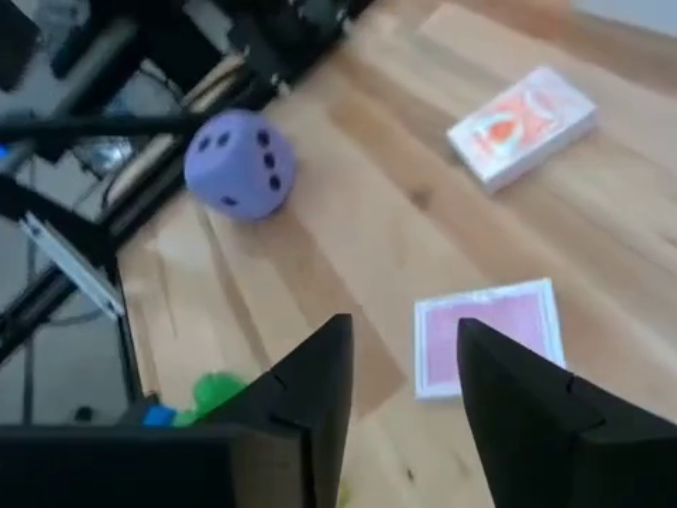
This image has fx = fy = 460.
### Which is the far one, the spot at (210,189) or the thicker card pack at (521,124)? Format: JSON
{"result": "spot at (210,189)"}

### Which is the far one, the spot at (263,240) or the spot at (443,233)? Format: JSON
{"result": "spot at (263,240)"}

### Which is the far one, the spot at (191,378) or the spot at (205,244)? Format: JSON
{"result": "spot at (205,244)"}

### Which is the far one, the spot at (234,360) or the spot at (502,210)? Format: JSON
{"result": "spot at (234,360)"}

